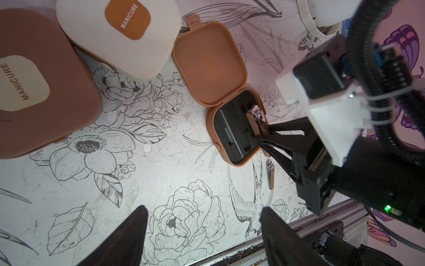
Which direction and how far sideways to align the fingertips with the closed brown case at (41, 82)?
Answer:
left: 15.2 centimeters
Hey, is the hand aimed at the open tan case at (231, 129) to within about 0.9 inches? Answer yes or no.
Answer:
no
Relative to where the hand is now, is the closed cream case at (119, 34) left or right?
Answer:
left
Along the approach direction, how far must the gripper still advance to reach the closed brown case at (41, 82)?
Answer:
8.0 centimeters
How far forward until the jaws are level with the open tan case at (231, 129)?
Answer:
16.0 centimeters
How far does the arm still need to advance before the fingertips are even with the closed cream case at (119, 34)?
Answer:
13.1 centimeters
